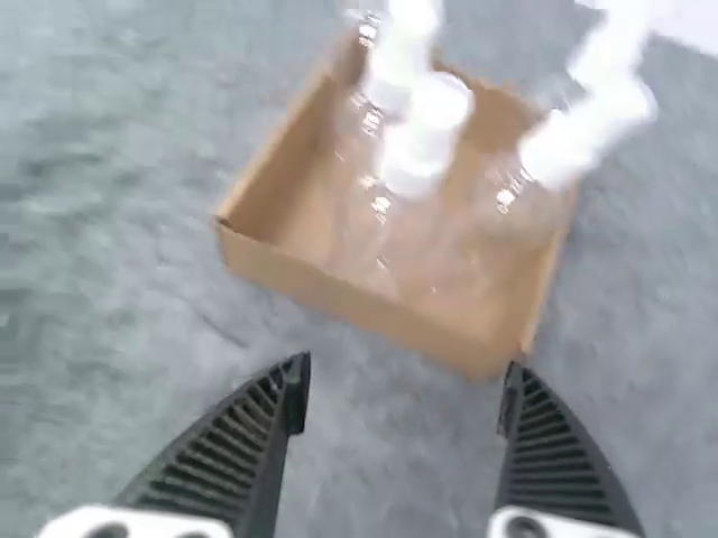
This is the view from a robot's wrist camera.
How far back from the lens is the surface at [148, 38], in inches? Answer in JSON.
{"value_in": 14.1}
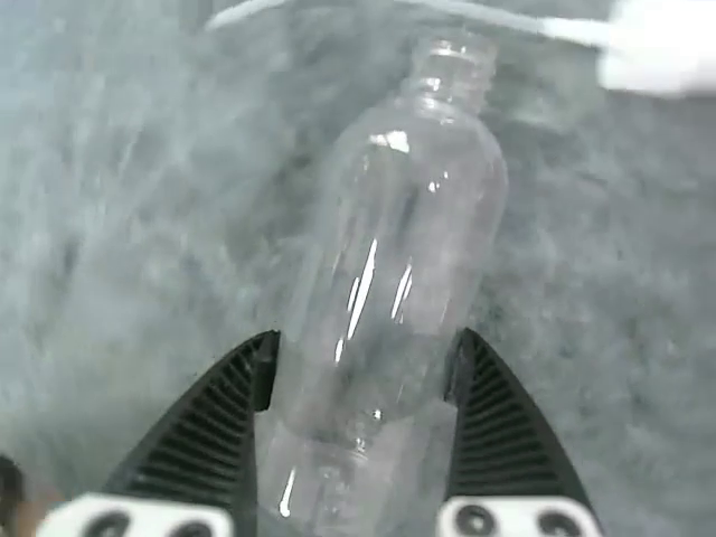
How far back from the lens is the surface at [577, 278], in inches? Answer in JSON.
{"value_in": 5.1}
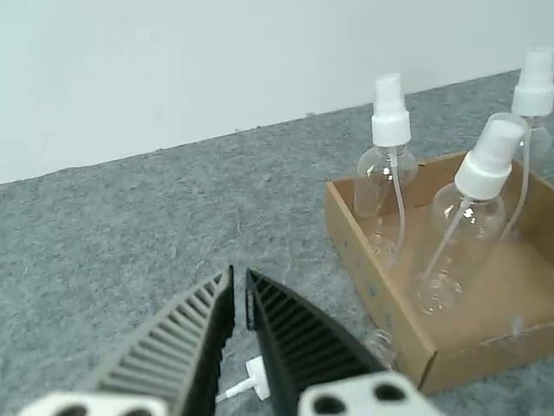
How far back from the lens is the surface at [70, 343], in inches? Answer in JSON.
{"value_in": 10.4}
